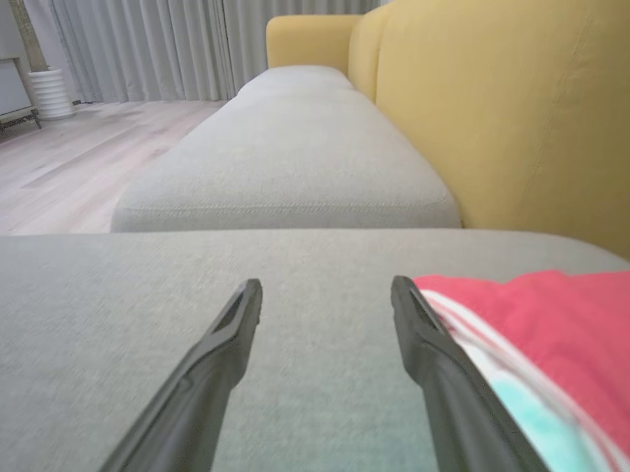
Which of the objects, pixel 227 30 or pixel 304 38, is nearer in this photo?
pixel 304 38

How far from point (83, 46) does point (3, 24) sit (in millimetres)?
681

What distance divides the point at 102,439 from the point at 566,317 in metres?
0.22

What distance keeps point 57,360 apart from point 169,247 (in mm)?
137

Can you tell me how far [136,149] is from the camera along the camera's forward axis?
1.91 meters

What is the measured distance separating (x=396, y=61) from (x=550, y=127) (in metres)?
0.78

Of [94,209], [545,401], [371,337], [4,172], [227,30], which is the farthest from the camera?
[227,30]

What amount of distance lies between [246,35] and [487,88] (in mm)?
3187

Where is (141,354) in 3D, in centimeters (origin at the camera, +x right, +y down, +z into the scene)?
(-10.1, 6.9, 18.4)

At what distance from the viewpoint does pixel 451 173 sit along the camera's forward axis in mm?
608

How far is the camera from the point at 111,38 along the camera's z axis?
10.199 feet

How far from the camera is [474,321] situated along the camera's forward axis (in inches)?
5.87

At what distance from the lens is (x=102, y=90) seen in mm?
3319

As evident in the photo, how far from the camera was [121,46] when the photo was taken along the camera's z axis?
3143mm

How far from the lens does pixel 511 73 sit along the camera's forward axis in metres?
0.44

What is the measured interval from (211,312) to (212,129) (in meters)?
0.64

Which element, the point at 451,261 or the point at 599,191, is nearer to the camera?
the point at 451,261

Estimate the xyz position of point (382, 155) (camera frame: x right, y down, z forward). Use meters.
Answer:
(0.122, -0.144, 0.595)

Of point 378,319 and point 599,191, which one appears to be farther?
point 599,191

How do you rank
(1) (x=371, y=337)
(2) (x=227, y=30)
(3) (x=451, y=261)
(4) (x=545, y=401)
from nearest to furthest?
(4) (x=545, y=401), (1) (x=371, y=337), (3) (x=451, y=261), (2) (x=227, y=30)

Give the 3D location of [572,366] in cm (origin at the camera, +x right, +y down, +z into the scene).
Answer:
(10.5, 5.3, 12.3)

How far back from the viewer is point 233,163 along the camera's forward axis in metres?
0.55

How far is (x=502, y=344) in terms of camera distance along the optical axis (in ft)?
0.45
